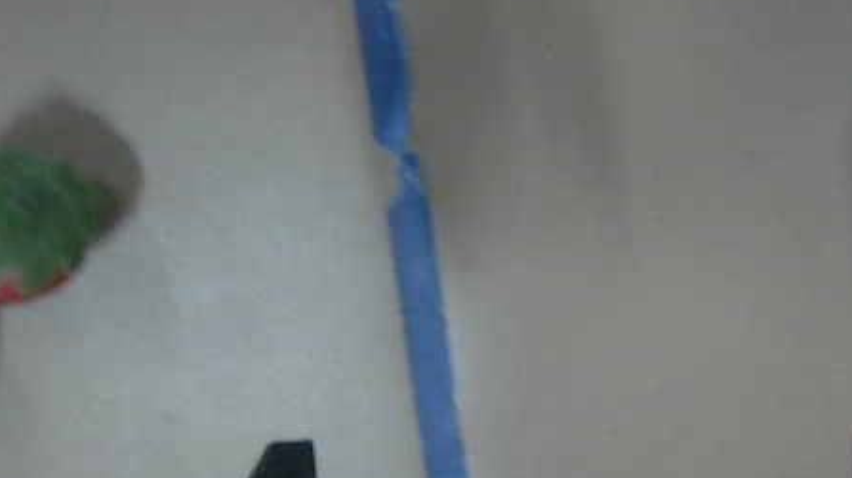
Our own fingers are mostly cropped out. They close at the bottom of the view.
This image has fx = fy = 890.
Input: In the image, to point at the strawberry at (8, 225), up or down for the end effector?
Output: For pointing at the strawberry at (8, 225), the required shift in the wrist image is up.
